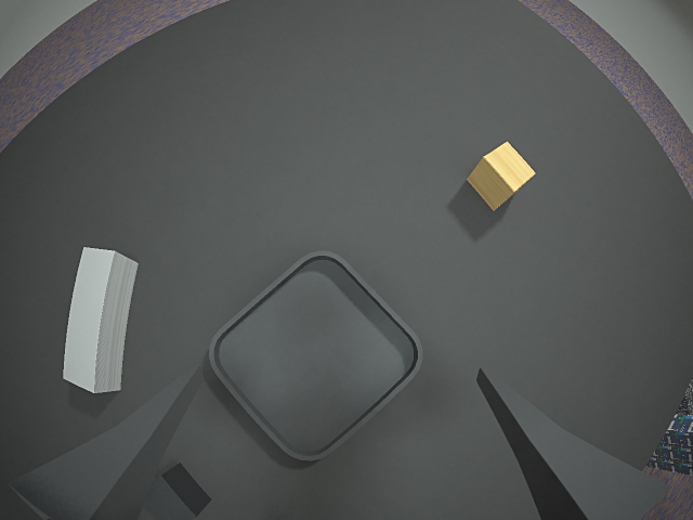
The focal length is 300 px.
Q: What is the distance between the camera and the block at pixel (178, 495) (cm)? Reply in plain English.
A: Looking through the camera, the block at pixel (178, 495) is about 15.1 cm away.
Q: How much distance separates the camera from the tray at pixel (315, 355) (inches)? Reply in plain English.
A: From the lens, the tray at pixel (315, 355) is about 8.6 in away.
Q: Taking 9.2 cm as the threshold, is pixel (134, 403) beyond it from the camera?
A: Yes
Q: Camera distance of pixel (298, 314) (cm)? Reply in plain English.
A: In this image, the depth of pixel (298, 314) is roughly 22.7 cm.
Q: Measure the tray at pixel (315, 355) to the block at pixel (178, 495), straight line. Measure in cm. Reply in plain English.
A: The Euclidean distance from the tray at pixel (315, 355) to the block at pixel (178, 495) measures 16.1 cm.
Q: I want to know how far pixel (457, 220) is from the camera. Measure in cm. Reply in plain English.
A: Pixel (457, 220) has a depth from the camera of 26.0 cm.
